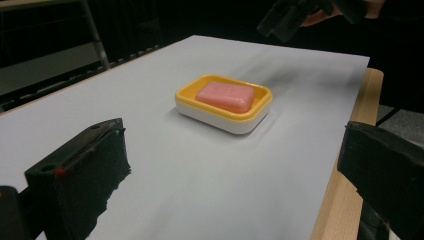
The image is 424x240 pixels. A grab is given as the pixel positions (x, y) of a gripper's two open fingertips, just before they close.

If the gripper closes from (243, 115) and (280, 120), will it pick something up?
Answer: Yes

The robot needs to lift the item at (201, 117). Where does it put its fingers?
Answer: [[219, 96], [229, 87]]

